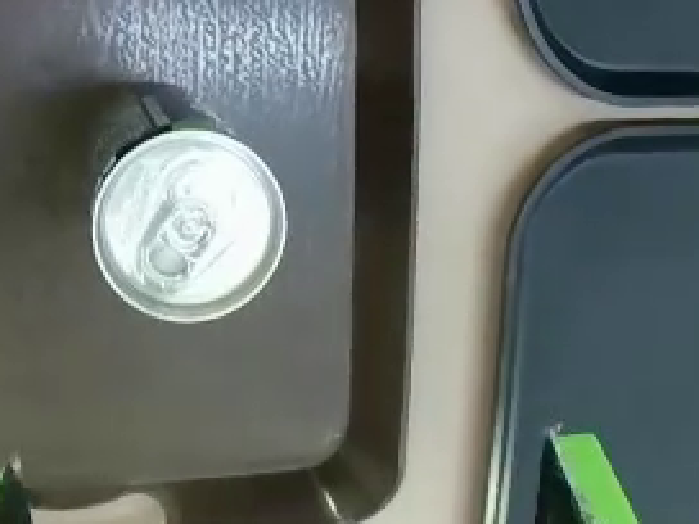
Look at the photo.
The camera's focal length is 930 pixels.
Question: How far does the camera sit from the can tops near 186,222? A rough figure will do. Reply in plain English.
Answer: Roughly 24 centimetres from the viewpoint.

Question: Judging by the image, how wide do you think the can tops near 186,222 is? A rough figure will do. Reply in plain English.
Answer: Roughly 5 centimetres.

